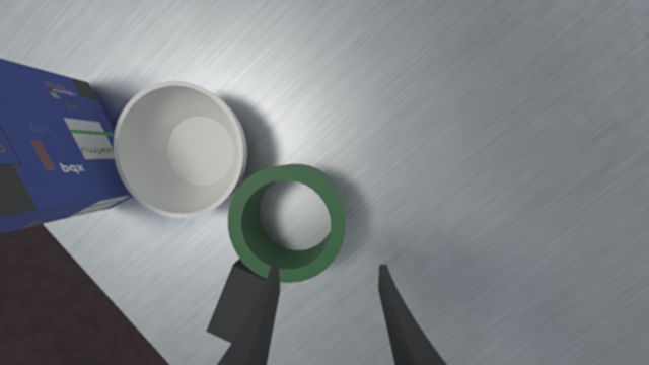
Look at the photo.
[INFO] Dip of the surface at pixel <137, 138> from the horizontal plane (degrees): 66 deg
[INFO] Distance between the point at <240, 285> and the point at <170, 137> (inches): 6.3 inches
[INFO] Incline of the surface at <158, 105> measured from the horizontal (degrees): 63 deg
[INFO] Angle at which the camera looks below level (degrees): 82 deg
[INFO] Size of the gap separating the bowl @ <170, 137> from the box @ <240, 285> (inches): 2.3 inches
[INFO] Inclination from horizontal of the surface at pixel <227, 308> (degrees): 0 deg
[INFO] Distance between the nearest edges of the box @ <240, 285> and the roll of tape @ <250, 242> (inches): 0.6 inches
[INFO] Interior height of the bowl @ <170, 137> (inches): 1.5 inches
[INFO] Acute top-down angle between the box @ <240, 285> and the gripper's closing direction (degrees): 66 deg
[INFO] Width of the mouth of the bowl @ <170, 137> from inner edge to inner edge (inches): 4.3 inches
